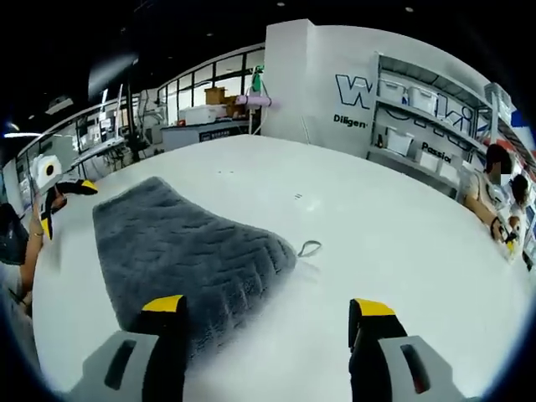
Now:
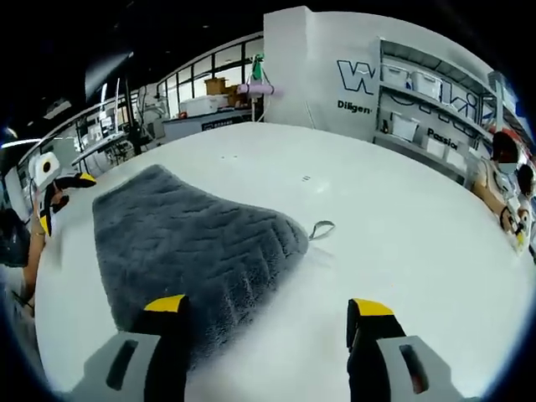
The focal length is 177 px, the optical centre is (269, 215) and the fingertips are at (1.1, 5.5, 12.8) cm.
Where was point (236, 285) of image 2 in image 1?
[233, 295]
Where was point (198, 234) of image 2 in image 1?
[196, 248]
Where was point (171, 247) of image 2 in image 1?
[171, 260]
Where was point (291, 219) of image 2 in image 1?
[281, 239]
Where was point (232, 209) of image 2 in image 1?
[228, 227]
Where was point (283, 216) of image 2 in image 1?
[275, 236]
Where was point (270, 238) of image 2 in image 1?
[263, 255]
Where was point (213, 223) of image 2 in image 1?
[211, 239]
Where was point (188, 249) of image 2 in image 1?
[187, 262]
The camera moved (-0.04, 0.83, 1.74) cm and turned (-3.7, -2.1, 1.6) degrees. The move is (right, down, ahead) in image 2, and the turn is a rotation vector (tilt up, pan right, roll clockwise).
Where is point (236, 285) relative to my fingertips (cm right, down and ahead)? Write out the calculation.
In image 1: (233, 295)
Lens distortion: small
Corrected for the turn = (233, 295) rotated by (3.7, 2.1, -1.6) degrees = (243, 282)
Disparity in x = 243 - 236 = 7 px, too small to triangulate
Depth by eye: about 10.9 cm
Right of the camera: about -2.2 cm
Down from the camera: about 4.7 cm
From the fingertips = (right, down, depth) - fingertips = (-2.2, 4.7, 10.9) - (1.1, 5.5, 12.8) = (-3.3, -0.8, -1.9) cm
Would the fingertips close on that exact spot? maybe
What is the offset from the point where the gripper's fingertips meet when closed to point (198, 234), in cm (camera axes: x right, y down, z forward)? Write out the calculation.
In image 1: (196, 248)
Lens distortion: small
Corrected for the turn = (196, 248) rotated by (3.7, 2.1, -1.6) degrees = (205, 238)
Disparity in x = 205 - 198 = 7 px, too small to triangulate
Depth by eye: about 15.8 cm
Right of the camera: about -6.8 cm
Down from the camera: about 1.8 cm
From the fingertips = (right, down, depth) - fingertips = (-6.8, 1.8, 15.8) - (1.1, 5.5, 12.8) = (-7.9, -3.7, 3.0) cm
Would the fingertips close on that exact spot? no
